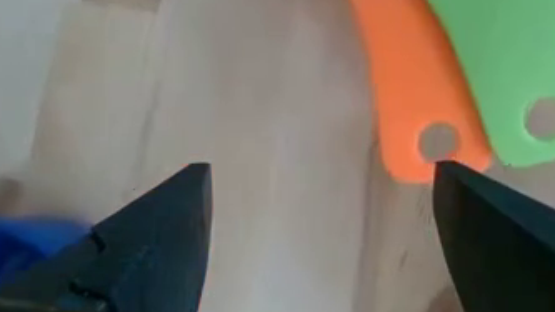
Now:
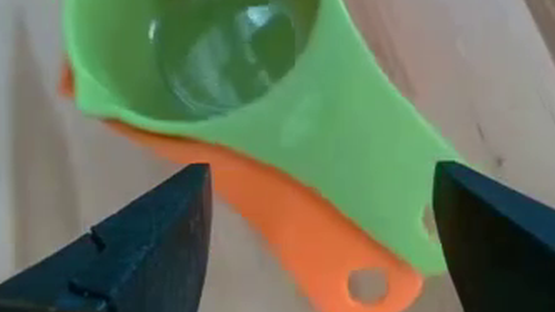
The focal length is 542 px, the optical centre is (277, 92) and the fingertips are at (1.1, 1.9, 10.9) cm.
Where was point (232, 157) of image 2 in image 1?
out of view
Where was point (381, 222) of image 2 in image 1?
[491, 91]
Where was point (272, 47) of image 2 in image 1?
out of view
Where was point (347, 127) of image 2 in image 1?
out of view
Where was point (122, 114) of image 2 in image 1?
out of view
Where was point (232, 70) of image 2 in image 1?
out of view
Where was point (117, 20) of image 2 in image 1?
out of view
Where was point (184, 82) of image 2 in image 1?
out of view
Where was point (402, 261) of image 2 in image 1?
[485, 136]
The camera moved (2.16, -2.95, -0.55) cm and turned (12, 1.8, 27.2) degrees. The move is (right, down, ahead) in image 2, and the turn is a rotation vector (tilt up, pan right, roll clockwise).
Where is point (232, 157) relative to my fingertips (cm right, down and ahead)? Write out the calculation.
In image 1: out of view, so can't triangulate
Depth by eye: about 14.3 cm
Right of the camera = (x - centre x) * depth / focal length = (232 - 277) * 14.3 / 542 = -1.2 cm
Down from the camera = (y - centre y) * depth / focal length = (157 - 92) * 14.3 / 542 = 1.7 cm
Offset = (right, down, depth) - fingertips = (-1.2, 1.7, 14.3) - (1.1, 1.9, 10.9) = (-2.3, -0.2, 3.4) cm
If I closed now, would that point be between the fingertips? no
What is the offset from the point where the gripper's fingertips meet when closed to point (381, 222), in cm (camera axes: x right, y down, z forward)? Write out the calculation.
In image 1: (491, 91)
Lens distortion: small
Corrected for the turn = (491, 91) rotated by (-12, -1.8, -27.2) degrees = (475, 107)
Shift in y = 107 - 222 = -115 px
Pixels from centre = 107 - 92 = 15 px
Depth = (focal length * move down - pixels from centre * move ahead) / shift = (542 * (-2.95) - 15 * (-0.55)) / (-115) = (-1598.9 - (-8.25)) / (-115) = -1590.65 / (-115) = 13.8 cm
Right of the camera = (x - centre x) * depth / focal length = (381 - 277) * 13.8 / 542 = 2.6 cm
Down from the camera = (y - centre y) * depth / focal length = (222 - 92) * 13.8 / 542 = 3.3 cm
Offset = (right, down, depth) - fingertips = (2.6, 3.3, 13.8) - (1.1, 1.9, 10.9) = (1.5, 1.4, 2.9) cm
If I closed now, would that point be between the fingertips? no
